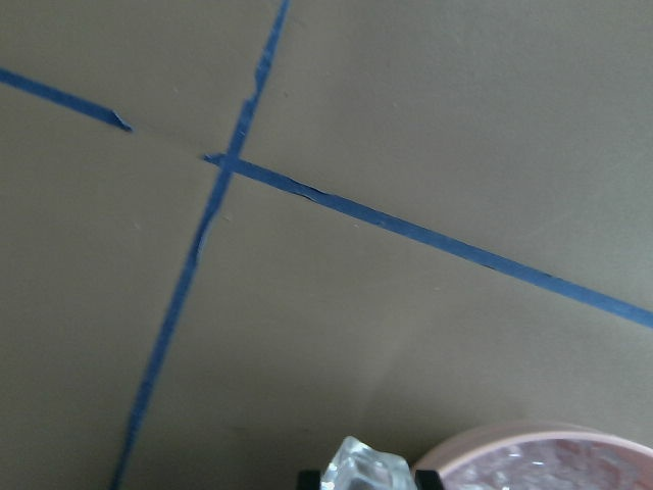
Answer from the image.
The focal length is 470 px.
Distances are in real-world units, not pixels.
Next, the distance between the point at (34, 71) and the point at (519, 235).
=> about 378 mm
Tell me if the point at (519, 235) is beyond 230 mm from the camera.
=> yep
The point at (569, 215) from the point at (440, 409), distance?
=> about 161 mm
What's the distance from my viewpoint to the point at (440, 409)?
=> about 329 mm
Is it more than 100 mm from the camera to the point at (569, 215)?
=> yep
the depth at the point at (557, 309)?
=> about 324 mm
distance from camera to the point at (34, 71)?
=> about 356 mm
